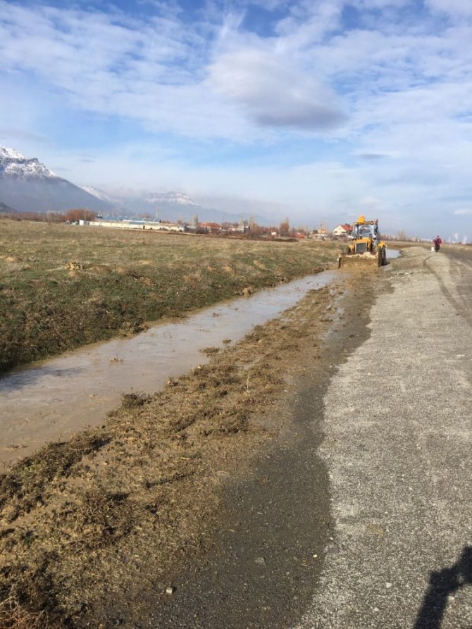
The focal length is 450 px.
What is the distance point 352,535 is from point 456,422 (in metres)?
3.29

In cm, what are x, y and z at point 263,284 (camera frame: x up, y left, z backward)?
(190, -170, -2791)

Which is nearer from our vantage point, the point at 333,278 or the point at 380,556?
the point at 380,556

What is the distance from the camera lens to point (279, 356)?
1103 centimetres

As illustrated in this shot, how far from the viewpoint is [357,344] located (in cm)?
1216

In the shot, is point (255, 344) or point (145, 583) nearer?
point (145, 583)

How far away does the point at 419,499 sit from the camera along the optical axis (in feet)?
15.8

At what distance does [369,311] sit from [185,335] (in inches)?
307

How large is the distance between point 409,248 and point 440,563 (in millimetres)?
76902

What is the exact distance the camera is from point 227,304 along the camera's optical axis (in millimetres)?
20500

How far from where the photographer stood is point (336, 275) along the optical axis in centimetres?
3572

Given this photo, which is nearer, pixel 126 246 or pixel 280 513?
pixel 280 513

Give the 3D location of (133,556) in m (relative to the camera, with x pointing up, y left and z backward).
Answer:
(-2.18, 0.93, -4.03)

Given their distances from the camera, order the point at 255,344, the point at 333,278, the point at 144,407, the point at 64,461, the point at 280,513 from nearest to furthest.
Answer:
the point at 280,513 < the point at 64,461 < the point at 144,407 < the point at 255,344 < the point at 333,278

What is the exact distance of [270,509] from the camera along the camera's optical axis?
471 centimetres

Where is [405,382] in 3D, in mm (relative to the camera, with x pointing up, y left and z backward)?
(-1315, -3259, -8570)

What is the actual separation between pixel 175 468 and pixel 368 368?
557 cm

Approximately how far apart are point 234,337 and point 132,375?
4684 mm

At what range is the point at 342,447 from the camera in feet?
19.9

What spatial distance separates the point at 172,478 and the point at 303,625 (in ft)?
7.93

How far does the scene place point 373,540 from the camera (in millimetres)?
4203

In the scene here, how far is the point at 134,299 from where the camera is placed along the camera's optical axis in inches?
674

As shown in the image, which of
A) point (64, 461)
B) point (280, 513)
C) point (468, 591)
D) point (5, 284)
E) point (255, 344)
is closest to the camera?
point (468, 591)
